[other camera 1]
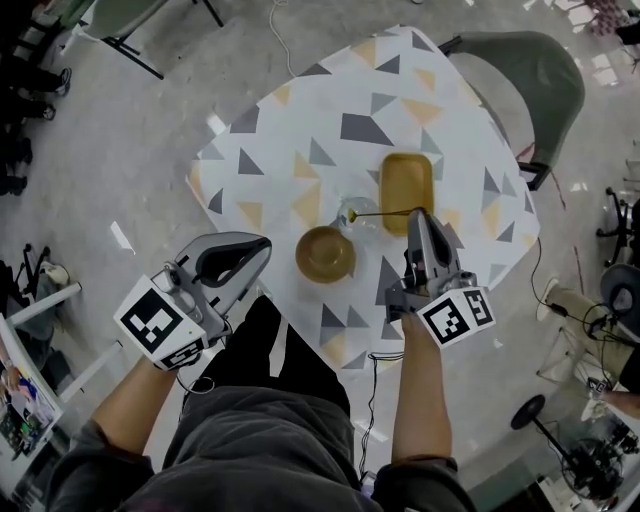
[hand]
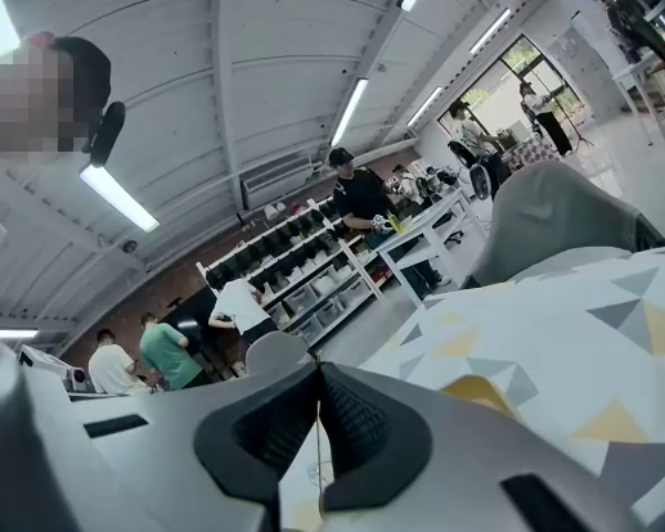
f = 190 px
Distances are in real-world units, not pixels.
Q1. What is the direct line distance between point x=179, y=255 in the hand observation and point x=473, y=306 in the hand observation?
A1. The estimated distance from point x=473, y=306 in the hand observation to point x=179, y=255 in the hand observation is 3.79 m.

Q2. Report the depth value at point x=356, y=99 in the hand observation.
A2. Measured from the camera, point x=356, y=99 in the hand observation is 2.18 m away.

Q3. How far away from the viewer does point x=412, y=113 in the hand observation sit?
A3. The distance from the camera to point x=412, y=113 in the hand observation is 3.71 m.

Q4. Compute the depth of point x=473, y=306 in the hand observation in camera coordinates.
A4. Measured from the camera, point x=473, y=306 in the hand observation is 0.35 m away.

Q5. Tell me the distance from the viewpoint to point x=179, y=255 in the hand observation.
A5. The distance from the camera to point x=179, y=255 in the hand observation is 2.78 m.

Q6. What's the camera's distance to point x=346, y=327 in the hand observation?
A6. By my estimate, point x=346, y=327 in the hand observation is 2.75 m from the camera.

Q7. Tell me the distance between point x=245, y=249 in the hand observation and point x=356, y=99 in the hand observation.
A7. The actual distance between point x=245, y=249 in the hand observation and point x=356, y=99 in the hand observation is close to 2.64 m.

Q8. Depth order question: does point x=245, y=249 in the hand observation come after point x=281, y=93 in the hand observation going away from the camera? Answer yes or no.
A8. Yes.

